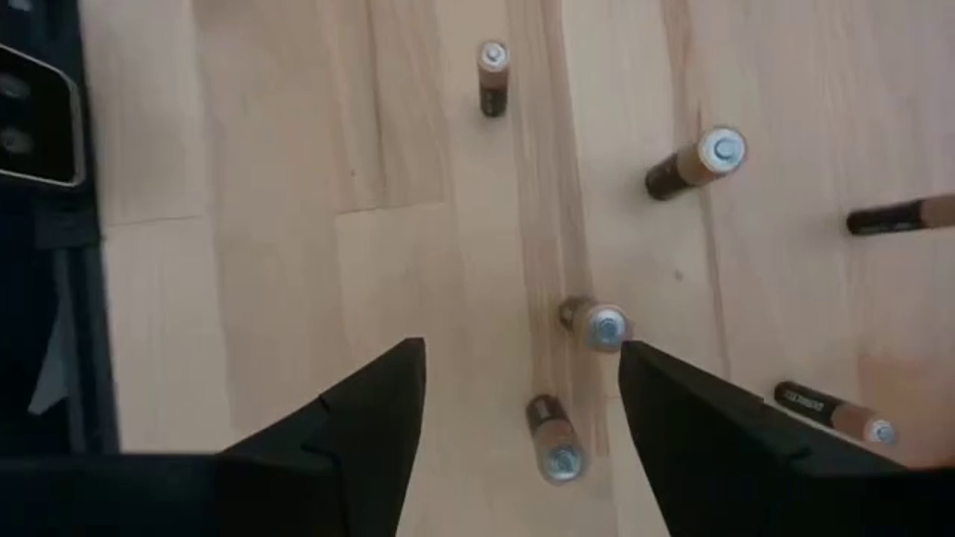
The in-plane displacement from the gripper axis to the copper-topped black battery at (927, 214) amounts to 125mm right and 21mm up.
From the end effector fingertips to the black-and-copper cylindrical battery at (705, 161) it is 70mm.
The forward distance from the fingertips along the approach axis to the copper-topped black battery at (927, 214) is 47mm.
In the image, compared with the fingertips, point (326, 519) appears lower.
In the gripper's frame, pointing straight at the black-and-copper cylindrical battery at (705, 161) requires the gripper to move up.
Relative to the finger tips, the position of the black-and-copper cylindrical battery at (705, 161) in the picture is higher.
